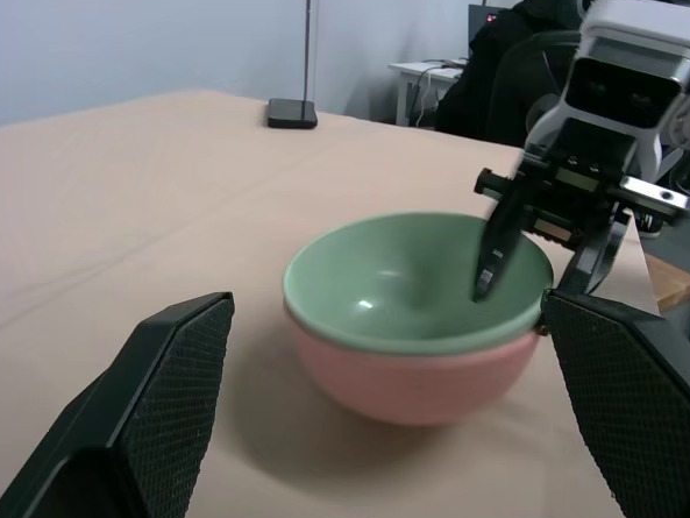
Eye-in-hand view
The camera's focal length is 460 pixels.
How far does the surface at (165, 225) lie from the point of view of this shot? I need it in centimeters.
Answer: 40.4 centimeters
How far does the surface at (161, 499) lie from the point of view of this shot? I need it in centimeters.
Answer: 6.4 centimeters
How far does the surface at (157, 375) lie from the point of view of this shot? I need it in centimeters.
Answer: 6.5 centimeters
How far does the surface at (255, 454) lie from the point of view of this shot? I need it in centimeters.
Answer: 20.9 centimeters
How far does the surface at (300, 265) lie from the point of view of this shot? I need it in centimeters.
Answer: 24.0 centimeters
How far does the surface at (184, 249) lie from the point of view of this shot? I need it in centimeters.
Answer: 36.9 centimeters
